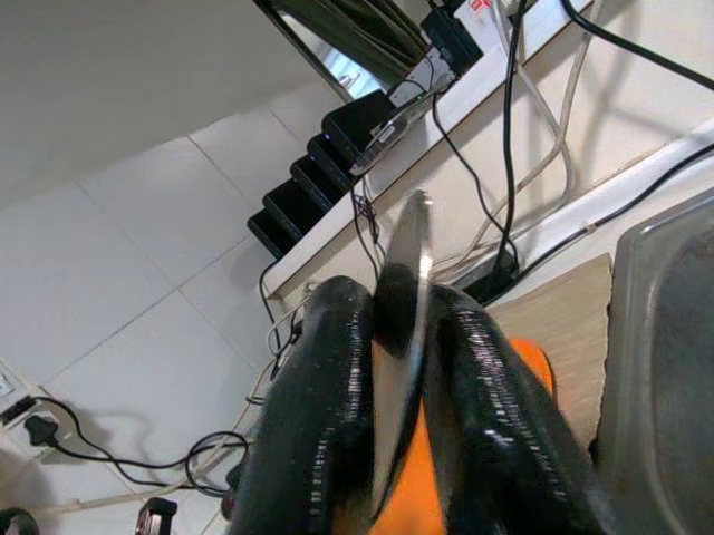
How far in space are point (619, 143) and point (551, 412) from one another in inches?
20.77

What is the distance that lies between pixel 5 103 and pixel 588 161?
1013mm

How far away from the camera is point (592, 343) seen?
0.35m

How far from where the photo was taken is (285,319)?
0.94 metres

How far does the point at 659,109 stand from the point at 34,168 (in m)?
0.99

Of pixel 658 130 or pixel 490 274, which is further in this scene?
pixel 490 274

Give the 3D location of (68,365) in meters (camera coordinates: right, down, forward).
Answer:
(-0.458, 0.166, 0.705)

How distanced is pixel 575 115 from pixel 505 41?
0.379ft

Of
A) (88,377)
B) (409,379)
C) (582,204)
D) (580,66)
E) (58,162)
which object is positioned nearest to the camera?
(409,379)

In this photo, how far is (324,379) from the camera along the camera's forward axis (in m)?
0.06

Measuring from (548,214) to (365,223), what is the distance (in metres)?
0.28

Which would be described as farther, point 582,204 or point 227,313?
point 227,313

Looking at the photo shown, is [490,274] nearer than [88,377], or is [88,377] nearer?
[490,274]

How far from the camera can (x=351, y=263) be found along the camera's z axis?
80.0cm

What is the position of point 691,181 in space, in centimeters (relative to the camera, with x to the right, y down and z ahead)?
(33.8, -8.1, 44.9)

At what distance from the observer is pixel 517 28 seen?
0.45m

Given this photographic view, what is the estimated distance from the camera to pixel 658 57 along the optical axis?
370 millimetres

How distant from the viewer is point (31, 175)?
0.82 metres

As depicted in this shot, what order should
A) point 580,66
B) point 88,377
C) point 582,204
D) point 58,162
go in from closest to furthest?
point 580,66 → point 582,204 → point 88,377 → point 58,162

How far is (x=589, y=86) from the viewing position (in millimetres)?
476

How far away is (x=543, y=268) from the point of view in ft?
1.83

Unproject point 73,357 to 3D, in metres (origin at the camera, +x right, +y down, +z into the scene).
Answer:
(-0.457, 0.155, 0.715)

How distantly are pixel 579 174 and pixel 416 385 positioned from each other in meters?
0.54
